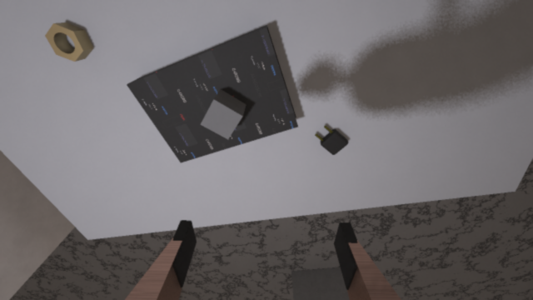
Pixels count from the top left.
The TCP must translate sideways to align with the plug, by 10.3 cm right.
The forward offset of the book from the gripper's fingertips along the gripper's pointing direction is 20.4 cm.
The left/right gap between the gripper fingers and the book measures 8.8 cm left.
